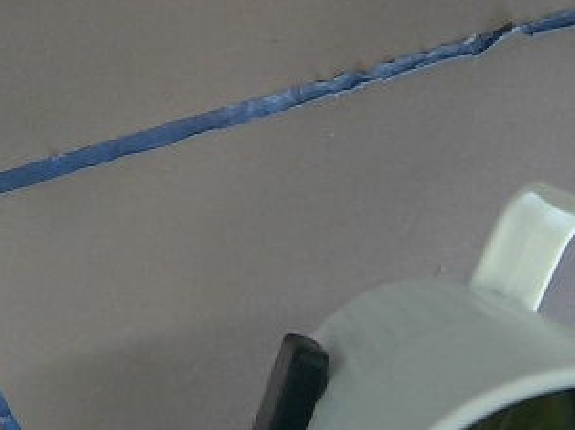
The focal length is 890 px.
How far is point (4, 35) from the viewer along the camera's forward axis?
1.185 feet

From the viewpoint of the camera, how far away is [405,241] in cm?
41.9

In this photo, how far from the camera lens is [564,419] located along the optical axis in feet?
0.73

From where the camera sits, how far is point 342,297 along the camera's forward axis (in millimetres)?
434

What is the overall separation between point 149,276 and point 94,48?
11.5 centimetres

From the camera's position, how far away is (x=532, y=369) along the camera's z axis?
167mm

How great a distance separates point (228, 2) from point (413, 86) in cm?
8.7

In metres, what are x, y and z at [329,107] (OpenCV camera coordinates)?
(0.018, -0.046, 0.383)

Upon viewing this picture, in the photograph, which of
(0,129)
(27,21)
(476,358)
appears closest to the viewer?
(476,358)

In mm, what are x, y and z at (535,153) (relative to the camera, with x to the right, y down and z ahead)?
(110, -27, 398)

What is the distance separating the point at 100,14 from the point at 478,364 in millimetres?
244

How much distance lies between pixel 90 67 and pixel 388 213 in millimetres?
149

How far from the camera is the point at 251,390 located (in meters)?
0.46

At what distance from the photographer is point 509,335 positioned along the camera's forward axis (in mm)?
183

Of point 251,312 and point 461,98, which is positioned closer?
point 461,98

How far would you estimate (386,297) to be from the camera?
0.695 ft

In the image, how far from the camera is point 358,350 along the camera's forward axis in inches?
7.54

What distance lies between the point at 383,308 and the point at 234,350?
250mm

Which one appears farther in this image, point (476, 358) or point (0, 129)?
point (0, 129)

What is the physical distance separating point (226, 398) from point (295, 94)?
0.17 m

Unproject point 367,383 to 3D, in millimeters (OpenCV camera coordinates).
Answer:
(16, 33, 179)

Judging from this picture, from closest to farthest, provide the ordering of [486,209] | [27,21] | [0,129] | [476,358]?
1. [476,358]
2. [27,21]
3. [0,129]
4. [486,209]
